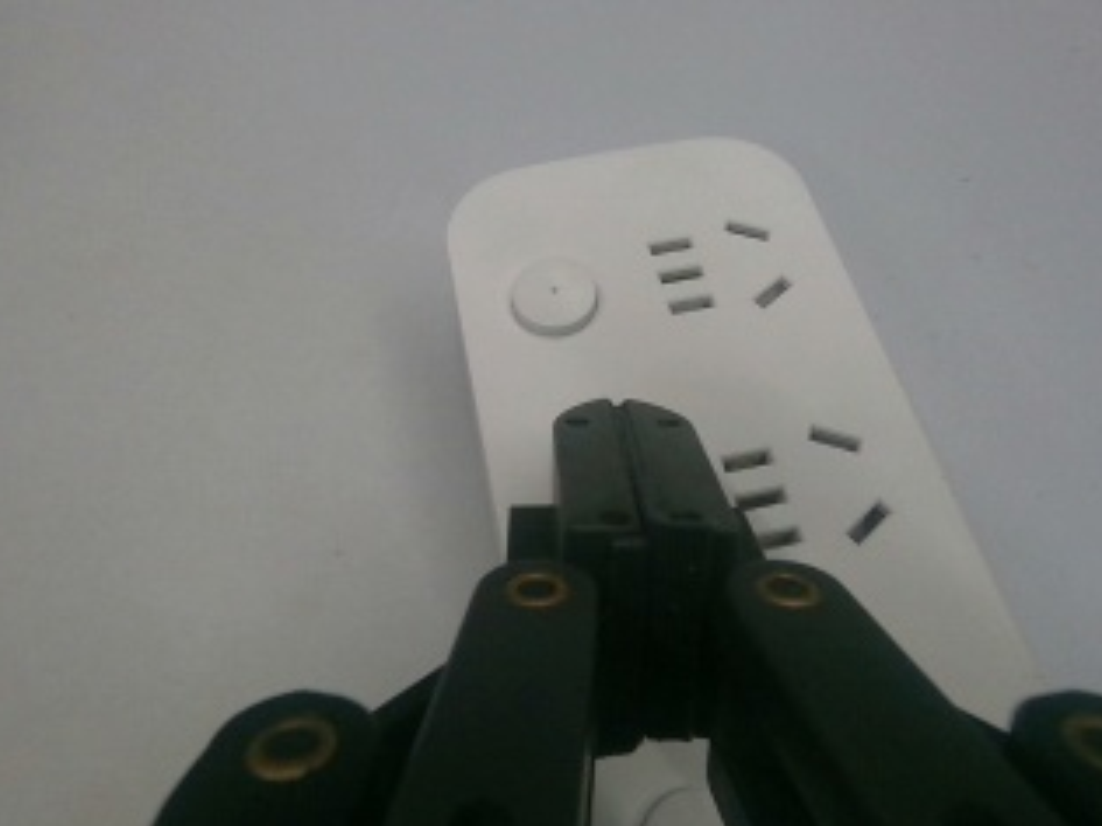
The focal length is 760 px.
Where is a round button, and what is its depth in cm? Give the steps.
Location: (557, 299)
Edges: (512, 304), (595, 290)
Apparent size = √((595 − 512)² + (304 − 290)²) = 84 px
Actual size ≈ 1.4 cm
Depth = focal length × actual size ÷ apparent size = 760 × 1.4 ÷ 84 = 12.7 cm
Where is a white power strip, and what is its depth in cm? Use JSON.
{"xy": [704, 351], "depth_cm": 12.4}
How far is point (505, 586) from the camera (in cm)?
7.0
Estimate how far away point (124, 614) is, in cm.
13.8
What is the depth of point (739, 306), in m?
0.128
